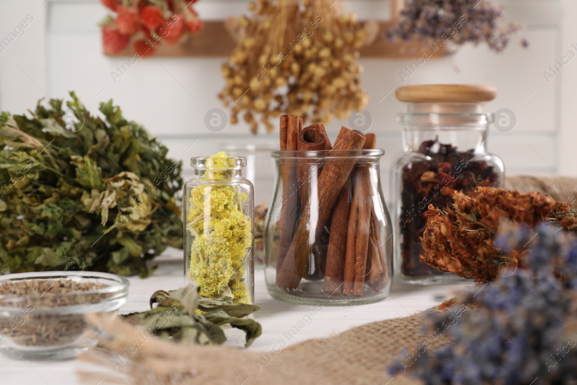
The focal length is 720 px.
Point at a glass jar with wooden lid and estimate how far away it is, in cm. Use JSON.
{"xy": [439, 164], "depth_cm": 44.1}
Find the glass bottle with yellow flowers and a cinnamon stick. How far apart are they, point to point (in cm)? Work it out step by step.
Glass bottle with yellow flowers: pixel (220, 228), depth ≈ 38.0 cm
Cinnamon stick: pixel (362, 224), depth ≈ 41.2 cm
Offset across the image ≈ 7.8 cm
Depth offset = 41.2 - 38.0 = 3.2 cm
Total distance = sqrt(offset across the image^2 + depth offset^2) = sqrt(7.8^2 + 3.2^2) = 8.4 cm
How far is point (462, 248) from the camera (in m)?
0.369
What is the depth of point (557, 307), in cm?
28.5
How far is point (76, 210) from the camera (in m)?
0.459
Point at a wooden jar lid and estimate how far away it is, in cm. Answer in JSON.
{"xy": [446, 93], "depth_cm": 45.1}
